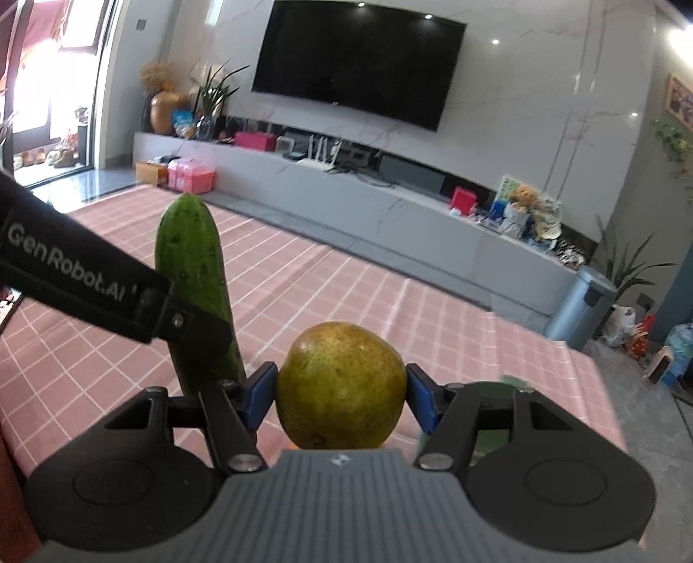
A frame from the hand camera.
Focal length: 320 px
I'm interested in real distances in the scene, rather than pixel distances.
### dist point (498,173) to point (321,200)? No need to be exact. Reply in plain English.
The actual distance between point (498,173) and point (321,200) is close to 104 centimeters.

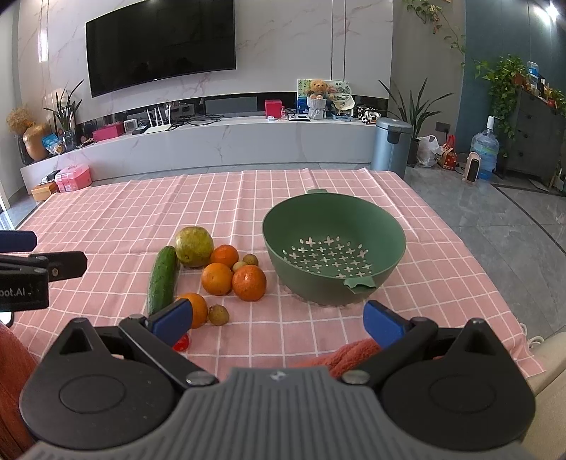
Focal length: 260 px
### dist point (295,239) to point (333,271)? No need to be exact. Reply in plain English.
The actual distance between point (295,239) and point (333,271) is close to 8 centimeters.

